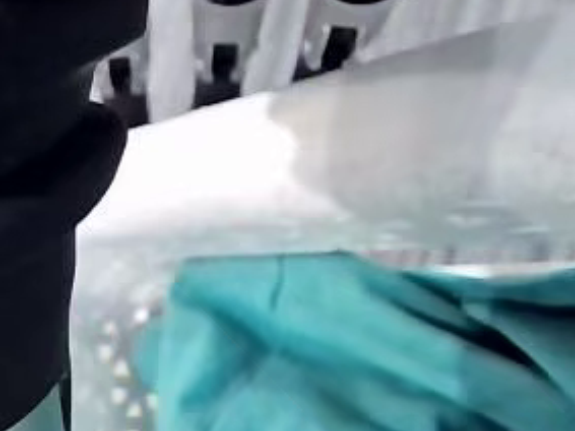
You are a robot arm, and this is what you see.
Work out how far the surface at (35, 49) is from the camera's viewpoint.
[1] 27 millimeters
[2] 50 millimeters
[2] 50 millimeters
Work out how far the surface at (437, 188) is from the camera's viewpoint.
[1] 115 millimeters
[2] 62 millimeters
[1] 115 millimeters
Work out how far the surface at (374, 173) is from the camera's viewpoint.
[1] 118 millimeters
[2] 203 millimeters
[1] 118 millimeters
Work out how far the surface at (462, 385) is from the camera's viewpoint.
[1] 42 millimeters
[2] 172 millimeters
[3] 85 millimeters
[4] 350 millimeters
[2] 172 millimeters
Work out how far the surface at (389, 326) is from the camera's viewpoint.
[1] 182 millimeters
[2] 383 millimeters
[1] 182 millimeters
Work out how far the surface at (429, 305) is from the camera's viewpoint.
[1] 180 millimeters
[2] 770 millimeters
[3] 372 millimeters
[1] 180 millimeters
